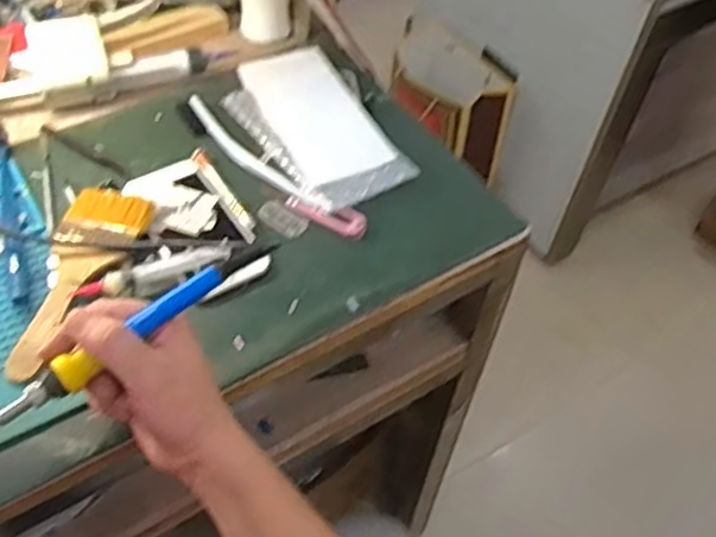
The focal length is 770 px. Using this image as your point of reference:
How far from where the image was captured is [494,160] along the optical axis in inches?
61.22

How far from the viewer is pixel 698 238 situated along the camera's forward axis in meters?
1.671

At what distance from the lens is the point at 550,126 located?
141.4 cm

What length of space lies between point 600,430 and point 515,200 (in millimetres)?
473

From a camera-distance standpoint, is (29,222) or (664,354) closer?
(29,222)

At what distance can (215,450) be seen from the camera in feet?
1.461

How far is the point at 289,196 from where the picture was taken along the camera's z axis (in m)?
0.625

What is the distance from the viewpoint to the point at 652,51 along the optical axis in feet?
3.933

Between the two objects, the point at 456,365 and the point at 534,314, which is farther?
the point at 534,314

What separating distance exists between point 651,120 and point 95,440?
4.859ft

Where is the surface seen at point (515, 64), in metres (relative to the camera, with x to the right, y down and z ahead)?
(0.291, -0.376, 1.428)

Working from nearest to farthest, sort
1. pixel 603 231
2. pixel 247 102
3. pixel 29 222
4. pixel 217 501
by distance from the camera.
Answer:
pixel 217 501
pixel 29 222
pixel 247 102
pixel 603 231

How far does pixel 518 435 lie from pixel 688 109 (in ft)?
2.710

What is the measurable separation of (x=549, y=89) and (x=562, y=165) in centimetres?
13.9

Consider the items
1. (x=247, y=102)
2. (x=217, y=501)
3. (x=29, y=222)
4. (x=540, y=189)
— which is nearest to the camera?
(x=217, y=501)

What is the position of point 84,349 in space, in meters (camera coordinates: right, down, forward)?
(-0.148, 0.044, 0.418)

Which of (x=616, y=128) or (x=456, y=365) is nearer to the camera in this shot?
(x=456, y=365)

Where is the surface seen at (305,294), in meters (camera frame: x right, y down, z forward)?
(-0.038, 0.019, 0.566)

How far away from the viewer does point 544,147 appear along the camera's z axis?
1.440 metres

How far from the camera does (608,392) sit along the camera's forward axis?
132.4 centimetres

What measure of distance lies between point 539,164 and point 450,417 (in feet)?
2.459

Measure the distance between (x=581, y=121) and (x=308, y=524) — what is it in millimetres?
1084

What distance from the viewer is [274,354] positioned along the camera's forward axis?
1.753 ft
